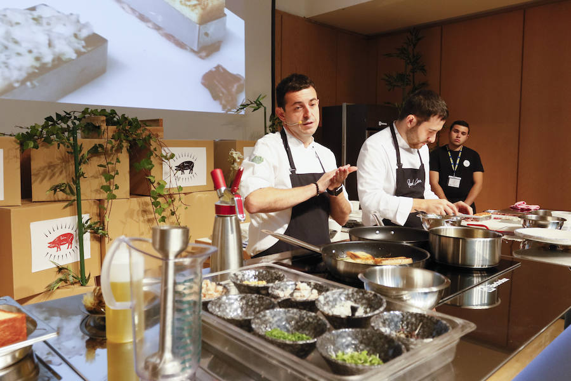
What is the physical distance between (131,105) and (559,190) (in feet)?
15.1

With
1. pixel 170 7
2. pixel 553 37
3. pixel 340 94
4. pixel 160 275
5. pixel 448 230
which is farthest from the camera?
pixel 340 94

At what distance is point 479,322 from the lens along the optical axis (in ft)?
3.04

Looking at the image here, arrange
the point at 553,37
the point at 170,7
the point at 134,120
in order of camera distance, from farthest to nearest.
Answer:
the point at 553,37, the point at 170,7, the point at 134,120

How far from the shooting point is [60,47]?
2979 mm

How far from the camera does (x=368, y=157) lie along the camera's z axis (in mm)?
2432

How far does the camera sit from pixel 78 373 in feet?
2.36

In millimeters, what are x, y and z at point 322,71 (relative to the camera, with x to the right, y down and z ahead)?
(492, -1577, 5777)

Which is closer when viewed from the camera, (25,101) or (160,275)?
(160,275)

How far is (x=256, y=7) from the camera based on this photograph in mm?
4609

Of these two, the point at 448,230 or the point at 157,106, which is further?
the point at 157,106

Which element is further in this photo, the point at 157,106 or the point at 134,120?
the point at 157,106

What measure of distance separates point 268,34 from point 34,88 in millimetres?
2580

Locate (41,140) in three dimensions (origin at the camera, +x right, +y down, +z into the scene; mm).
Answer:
(-1275, -264, 2277)

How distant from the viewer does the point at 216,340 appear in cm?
78

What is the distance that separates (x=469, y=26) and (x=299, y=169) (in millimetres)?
4486

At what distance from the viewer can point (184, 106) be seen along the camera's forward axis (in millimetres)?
3939

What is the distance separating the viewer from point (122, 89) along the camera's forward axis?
346cm

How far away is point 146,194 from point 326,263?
187cm

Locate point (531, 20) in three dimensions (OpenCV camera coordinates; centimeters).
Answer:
(280, -193, 496)

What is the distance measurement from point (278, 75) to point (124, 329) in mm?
4696

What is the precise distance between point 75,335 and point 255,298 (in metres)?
0.37

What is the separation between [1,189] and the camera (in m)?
2.13
